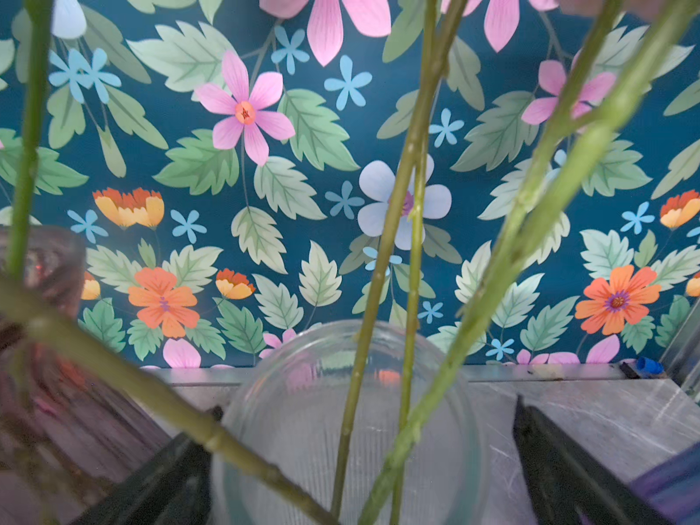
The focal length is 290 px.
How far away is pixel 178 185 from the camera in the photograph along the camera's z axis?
27.3 centimetres

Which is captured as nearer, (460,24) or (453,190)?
(460,24)

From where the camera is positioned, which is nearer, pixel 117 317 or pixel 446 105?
pixel 446 105

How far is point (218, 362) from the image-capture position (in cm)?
36.5

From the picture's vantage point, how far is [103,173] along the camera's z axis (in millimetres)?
271

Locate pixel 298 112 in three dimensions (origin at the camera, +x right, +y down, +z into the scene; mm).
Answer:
(-41, -115, 240)

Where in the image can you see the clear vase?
[340,409]

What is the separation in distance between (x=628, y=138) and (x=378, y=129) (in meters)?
0.21

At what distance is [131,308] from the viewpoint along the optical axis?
13.16 inches

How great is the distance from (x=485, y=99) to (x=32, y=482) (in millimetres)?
318

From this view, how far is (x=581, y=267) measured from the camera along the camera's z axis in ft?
0.95

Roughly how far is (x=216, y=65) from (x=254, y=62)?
0.096 feet

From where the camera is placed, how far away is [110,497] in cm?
6.4

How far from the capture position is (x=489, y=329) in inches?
12.99

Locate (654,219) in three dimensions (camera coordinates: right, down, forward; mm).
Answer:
(295, -39, 262)

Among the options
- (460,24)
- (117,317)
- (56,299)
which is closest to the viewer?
(56,299)

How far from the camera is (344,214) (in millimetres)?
279

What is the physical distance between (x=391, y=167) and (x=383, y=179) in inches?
0.48
